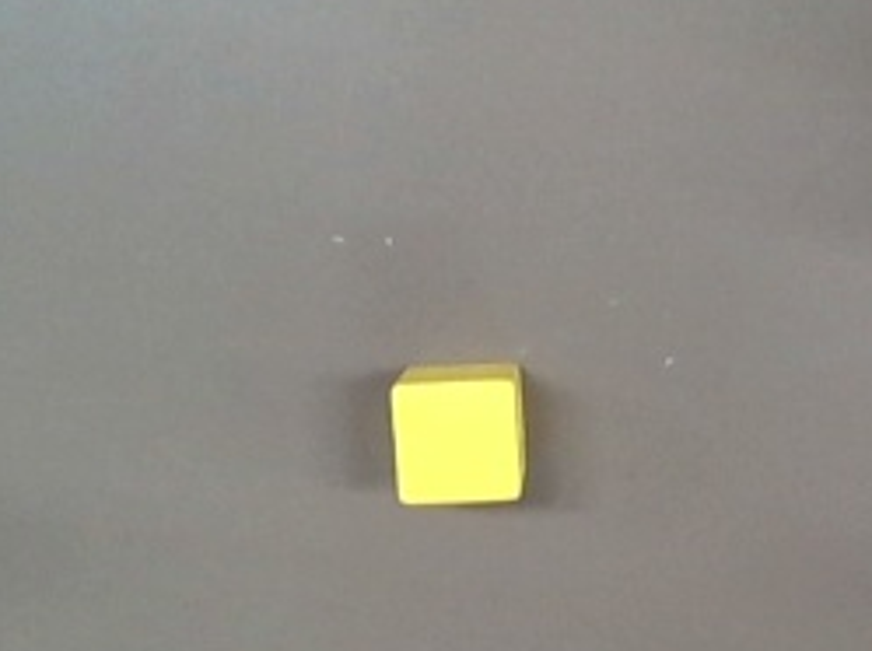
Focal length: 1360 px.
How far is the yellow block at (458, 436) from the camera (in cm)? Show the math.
Actual size: about 5.5 cm
Edge pixels: (458, 365), (458, 502)
Size in pixels = 502 - 365 = 137 px
Depth = focal length * actual size / size in pixels = 1360 * 5.5 / 137 = 54.6 cm
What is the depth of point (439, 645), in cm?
61.0
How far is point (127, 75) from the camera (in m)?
0.571
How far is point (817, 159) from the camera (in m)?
0.582
